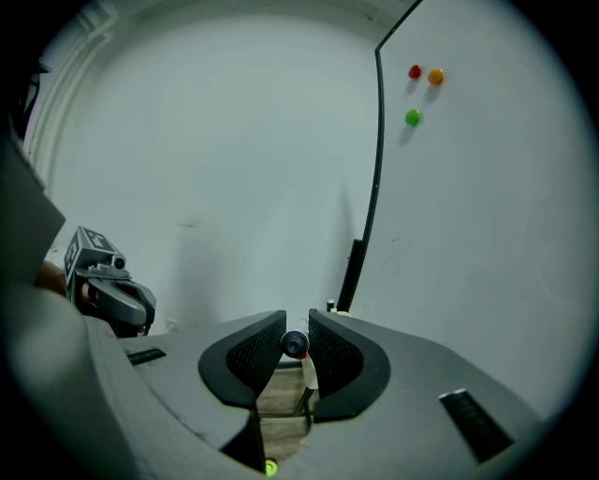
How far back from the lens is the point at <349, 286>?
11.5 inches
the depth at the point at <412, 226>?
6.4 inches
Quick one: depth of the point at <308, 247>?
28.4 inches
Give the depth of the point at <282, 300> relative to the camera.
29.5 inches
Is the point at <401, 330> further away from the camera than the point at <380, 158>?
nope
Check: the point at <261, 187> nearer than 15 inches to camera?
nope
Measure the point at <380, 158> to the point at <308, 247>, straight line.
21.3 inches
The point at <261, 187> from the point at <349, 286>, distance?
21.8 inches
